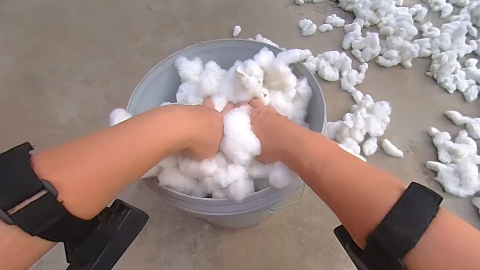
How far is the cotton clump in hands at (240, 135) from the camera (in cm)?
27.7
